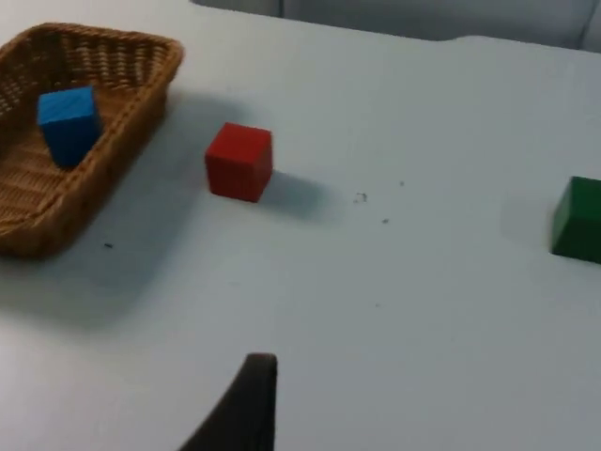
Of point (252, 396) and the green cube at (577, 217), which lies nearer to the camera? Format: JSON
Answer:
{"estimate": "point (252, 396)"}
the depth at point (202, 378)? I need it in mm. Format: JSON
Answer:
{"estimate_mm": 429}
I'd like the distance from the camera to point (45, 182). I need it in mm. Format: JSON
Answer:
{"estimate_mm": 561}
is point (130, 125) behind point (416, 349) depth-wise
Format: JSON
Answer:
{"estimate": true}
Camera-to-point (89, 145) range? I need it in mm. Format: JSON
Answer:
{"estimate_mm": 564}
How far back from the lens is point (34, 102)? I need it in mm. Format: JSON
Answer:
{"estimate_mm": 648}
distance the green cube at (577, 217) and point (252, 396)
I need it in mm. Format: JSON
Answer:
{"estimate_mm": 438}
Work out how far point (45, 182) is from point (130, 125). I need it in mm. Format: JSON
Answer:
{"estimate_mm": 103}
